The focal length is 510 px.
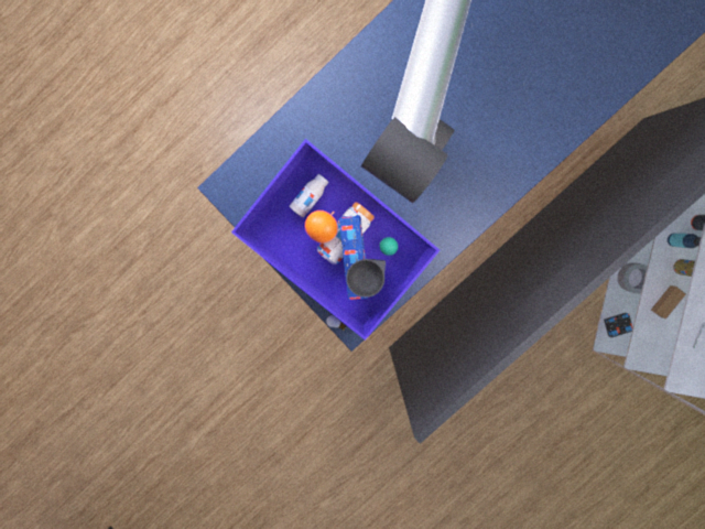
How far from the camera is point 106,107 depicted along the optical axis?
1.884 metres

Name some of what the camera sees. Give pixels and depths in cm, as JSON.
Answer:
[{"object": "bottle", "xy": [308, 195], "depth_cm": 118.3}, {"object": "bowl", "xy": [365, 278], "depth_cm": 115.7}]

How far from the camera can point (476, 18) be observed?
46.81 inches

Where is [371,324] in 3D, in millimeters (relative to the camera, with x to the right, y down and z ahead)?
(44, 138, 1172)

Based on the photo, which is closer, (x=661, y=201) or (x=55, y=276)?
(x=661, y=201)

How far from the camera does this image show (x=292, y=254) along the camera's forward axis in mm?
1238

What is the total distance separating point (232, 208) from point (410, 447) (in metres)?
1.273

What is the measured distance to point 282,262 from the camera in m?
1.208

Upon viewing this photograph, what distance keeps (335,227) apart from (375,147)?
33.9cm

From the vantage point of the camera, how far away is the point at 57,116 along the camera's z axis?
1887 millimetres

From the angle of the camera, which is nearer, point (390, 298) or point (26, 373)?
point (390, 298)

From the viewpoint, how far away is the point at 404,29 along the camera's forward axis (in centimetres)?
119.1

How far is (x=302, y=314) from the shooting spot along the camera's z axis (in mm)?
1961

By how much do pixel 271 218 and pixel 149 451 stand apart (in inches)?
51.33

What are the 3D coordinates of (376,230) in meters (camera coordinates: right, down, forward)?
(0.057, -0.081, 1.233)

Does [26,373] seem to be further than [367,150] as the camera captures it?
Yes

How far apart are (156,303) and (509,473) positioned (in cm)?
153.5

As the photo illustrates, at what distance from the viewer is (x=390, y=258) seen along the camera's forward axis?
124.0cm
